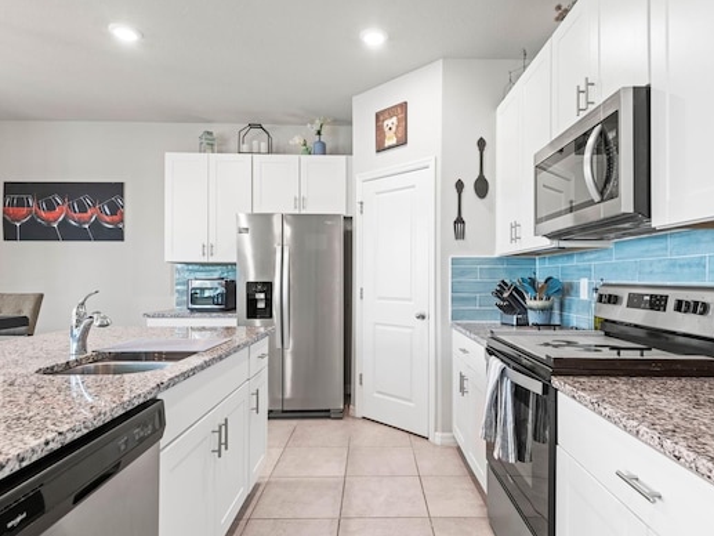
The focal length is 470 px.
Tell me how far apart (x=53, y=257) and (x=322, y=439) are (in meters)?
3.36

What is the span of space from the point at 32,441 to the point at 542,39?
3.30 m

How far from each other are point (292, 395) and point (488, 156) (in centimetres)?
242

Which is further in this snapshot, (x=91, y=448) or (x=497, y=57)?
(x=497, y=57)

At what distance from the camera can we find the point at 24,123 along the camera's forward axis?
4.77 meters

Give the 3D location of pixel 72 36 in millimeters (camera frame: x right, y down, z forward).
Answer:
(-1815, -1477, 3108)

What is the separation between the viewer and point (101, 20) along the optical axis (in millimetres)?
2911

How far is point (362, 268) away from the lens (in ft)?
12.6

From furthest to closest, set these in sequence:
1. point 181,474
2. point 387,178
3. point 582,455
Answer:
point 387,178
point 181,474
point 582,455

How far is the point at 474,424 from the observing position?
2.43m

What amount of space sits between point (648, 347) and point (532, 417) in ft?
1.73

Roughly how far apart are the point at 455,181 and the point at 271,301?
1.79 metres

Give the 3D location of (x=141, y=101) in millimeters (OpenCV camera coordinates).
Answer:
(-1872, -1448, 4201)

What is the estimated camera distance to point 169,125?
4.77 m

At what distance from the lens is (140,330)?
8.25 feet

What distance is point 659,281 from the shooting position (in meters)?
1.75

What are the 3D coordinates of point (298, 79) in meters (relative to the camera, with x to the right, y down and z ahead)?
(-0.45, -1.46, 3.70)

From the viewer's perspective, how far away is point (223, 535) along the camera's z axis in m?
1.80

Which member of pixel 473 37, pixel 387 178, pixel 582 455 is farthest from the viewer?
pixel 387 178

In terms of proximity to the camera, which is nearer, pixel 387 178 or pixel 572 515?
pixel 572 515

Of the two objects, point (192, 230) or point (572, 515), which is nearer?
point (572, 515)

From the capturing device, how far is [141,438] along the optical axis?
1.11 m

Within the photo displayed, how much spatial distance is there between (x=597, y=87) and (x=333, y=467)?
7.82 feet
